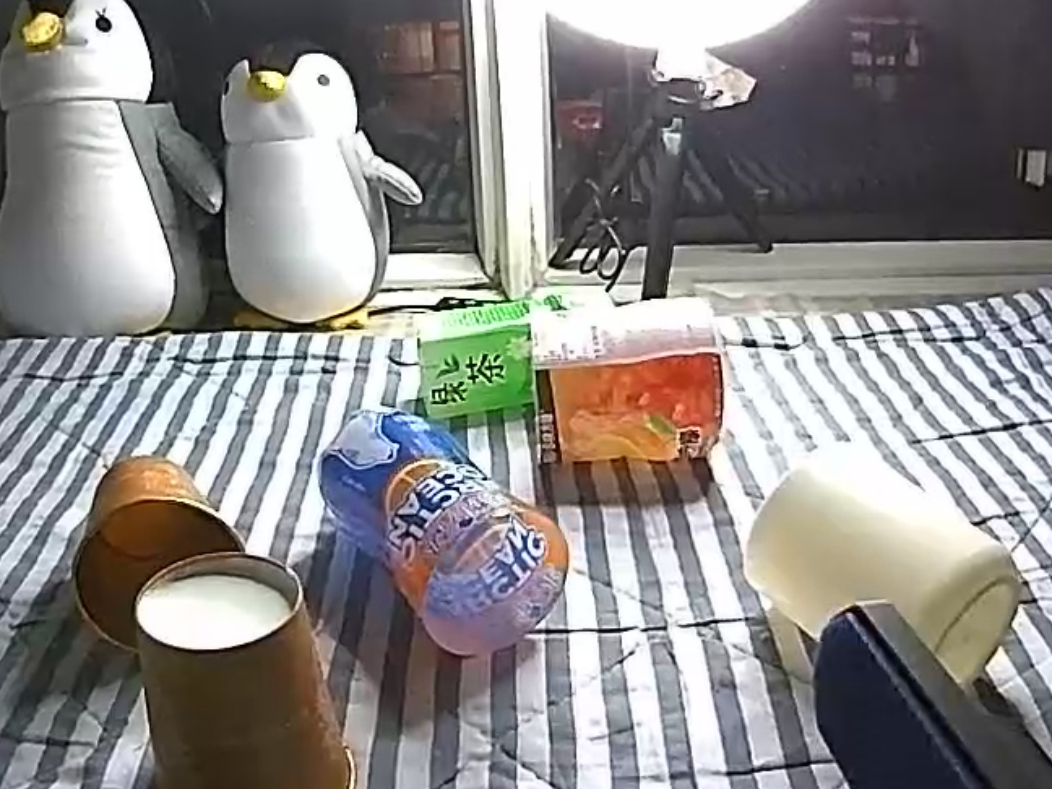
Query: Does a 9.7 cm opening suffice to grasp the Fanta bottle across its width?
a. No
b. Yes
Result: b
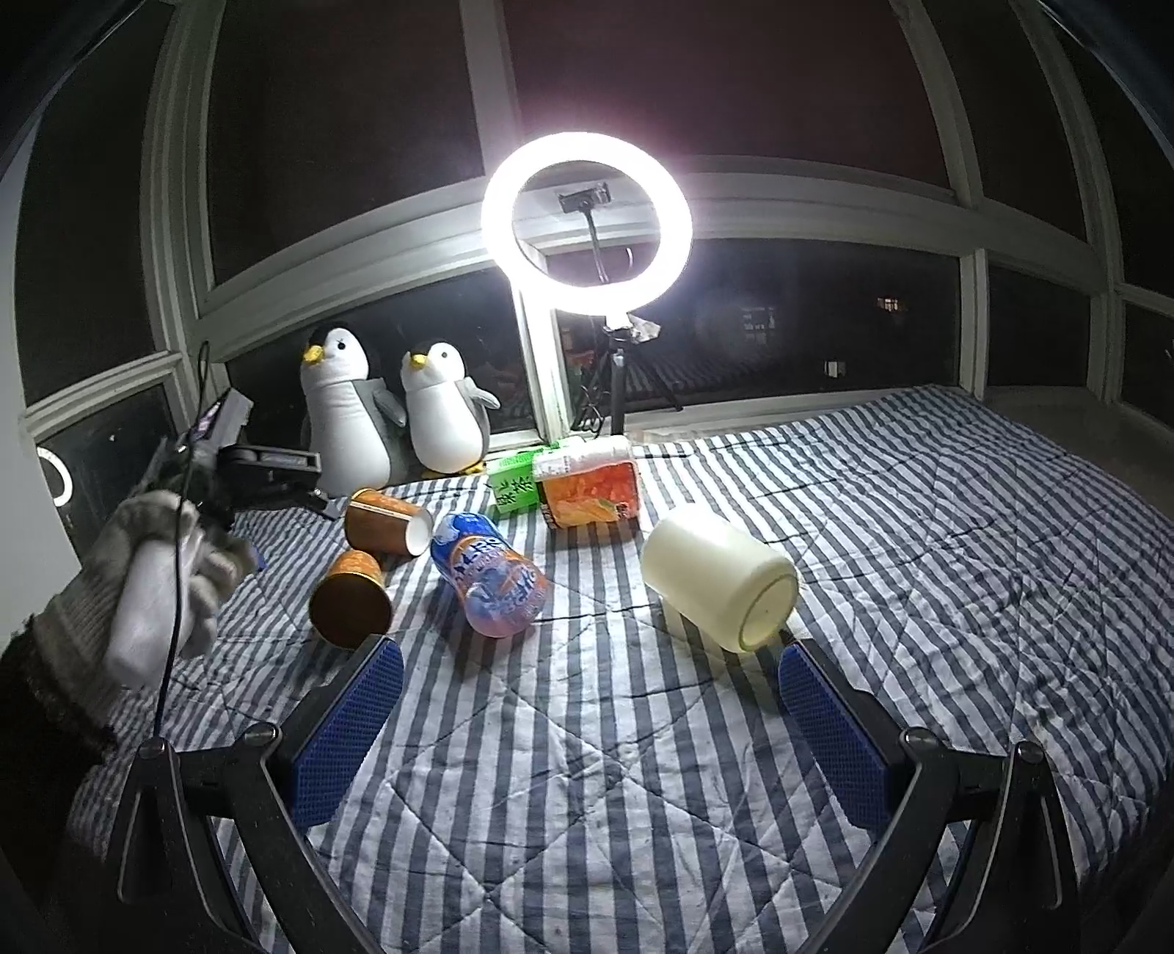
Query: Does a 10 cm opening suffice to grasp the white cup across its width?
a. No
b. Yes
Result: b
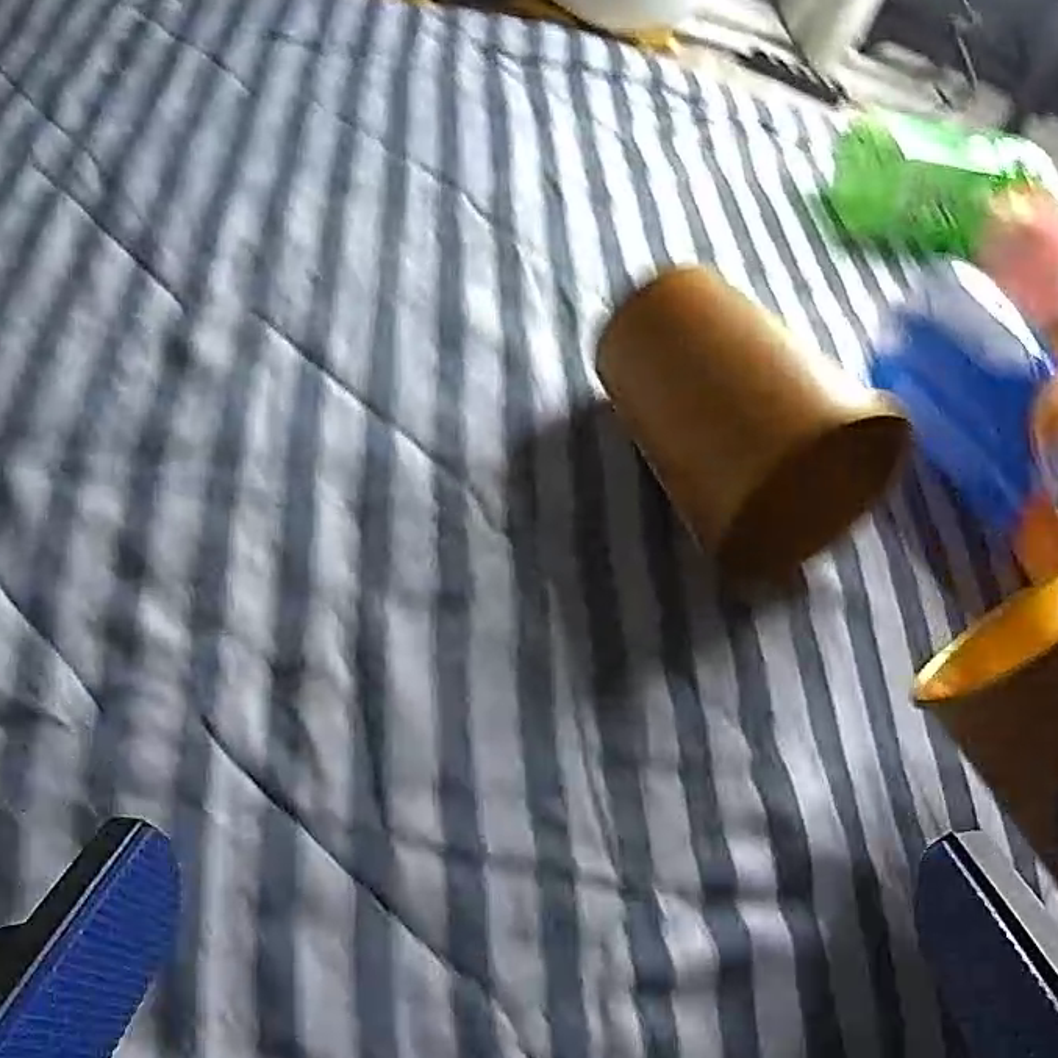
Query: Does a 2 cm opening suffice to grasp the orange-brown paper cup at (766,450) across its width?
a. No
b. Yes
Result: a
